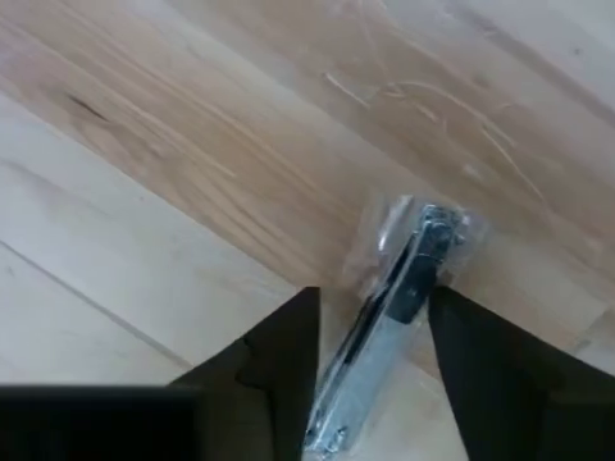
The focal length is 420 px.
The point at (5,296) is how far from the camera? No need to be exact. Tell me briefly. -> Estimated at 13 centimetres.
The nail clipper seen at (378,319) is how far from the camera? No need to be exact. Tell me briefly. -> Estimated at 10 centimetres.
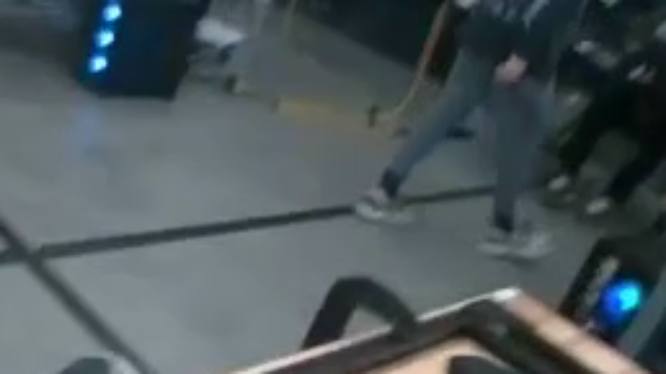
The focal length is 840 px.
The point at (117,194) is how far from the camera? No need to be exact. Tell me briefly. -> Estimated at 303 centimetres.
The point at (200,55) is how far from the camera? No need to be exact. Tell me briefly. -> Estimated at 491 centimetres.
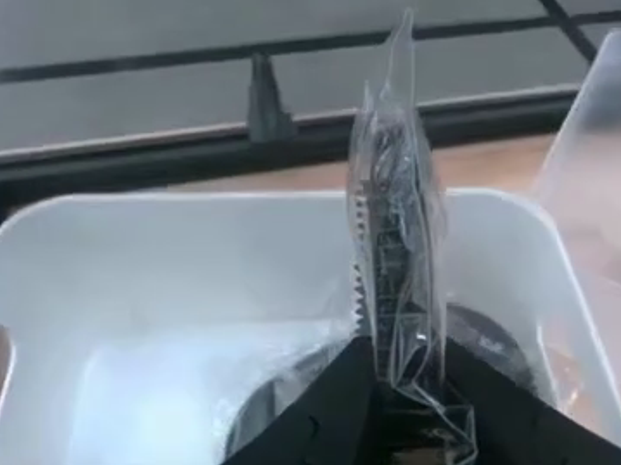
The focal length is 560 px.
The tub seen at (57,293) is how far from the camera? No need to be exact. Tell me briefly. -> Estimated at 21 centimetres.
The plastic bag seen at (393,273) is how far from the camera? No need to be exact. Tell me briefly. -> Estimated at 9 centimetres.
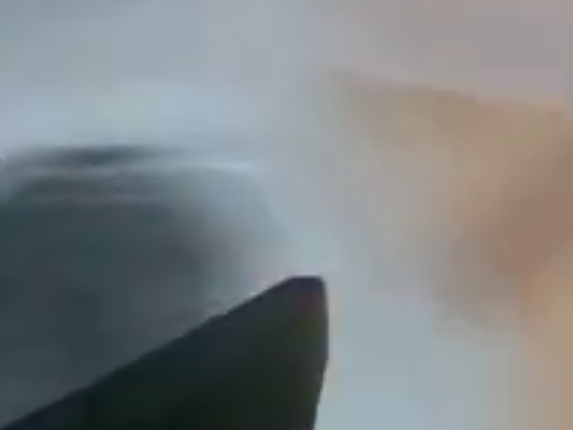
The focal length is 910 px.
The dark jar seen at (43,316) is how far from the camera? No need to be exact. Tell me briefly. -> Estimated at 24 centimetres.
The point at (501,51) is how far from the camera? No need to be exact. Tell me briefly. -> Estimated at 27 centimetres.
